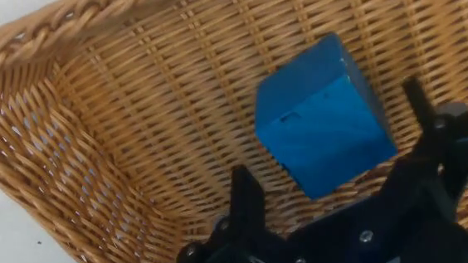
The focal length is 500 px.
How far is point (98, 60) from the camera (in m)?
0.268
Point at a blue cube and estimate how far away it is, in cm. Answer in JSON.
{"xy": [321, 123], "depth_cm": 22.6}
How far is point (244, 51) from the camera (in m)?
0.263
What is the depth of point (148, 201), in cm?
32.7
